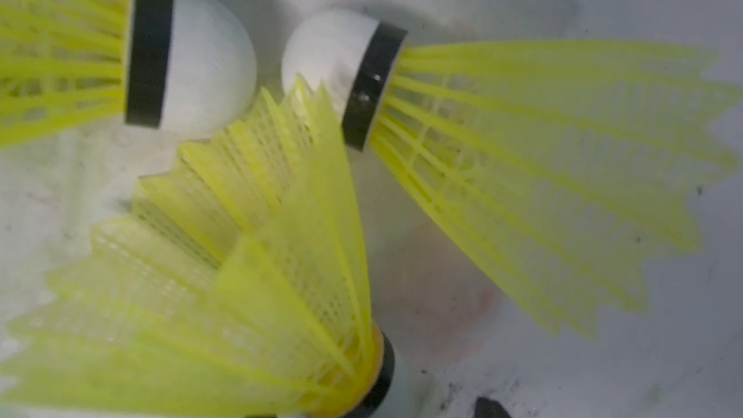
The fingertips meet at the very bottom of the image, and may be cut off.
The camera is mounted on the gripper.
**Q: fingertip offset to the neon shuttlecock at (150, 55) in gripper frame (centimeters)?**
4.0 centimeters left, 7.9 centimeters up and 1.0 centimeters forward, relative to the hand.

